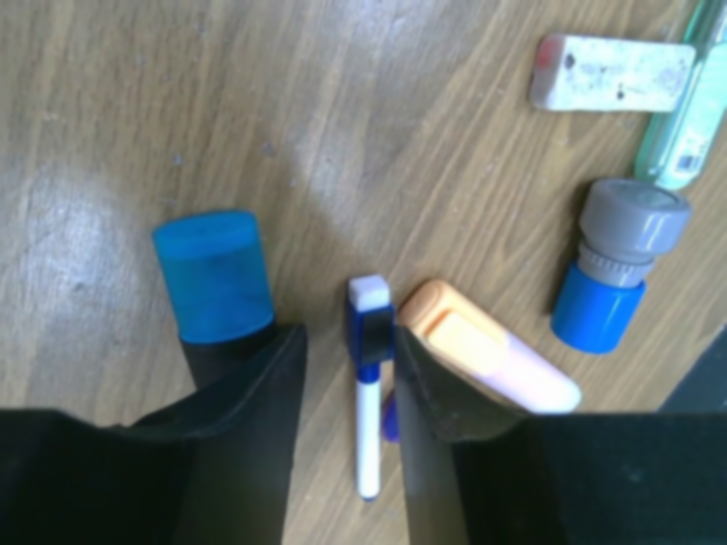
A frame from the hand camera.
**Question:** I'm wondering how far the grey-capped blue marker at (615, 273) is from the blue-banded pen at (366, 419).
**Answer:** 10.8 centimetres

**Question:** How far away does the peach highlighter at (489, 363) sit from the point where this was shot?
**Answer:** 17.0 centimetres

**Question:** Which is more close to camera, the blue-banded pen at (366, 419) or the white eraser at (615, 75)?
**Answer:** the white eraser

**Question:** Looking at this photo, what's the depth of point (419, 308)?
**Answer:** 15.4 centimetres

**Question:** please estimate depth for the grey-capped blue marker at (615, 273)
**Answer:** 16.1 centimetres

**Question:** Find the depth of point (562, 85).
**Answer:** 13.1 centimetres

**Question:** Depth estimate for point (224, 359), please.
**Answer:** 12.5 centimetres

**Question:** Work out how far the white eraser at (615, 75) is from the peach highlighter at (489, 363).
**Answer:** 10.5 centimetres

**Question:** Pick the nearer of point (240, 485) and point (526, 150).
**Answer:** point (240, 485)

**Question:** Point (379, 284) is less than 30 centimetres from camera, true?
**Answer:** yes

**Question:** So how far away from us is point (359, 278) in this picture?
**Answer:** 14.8 centimetres

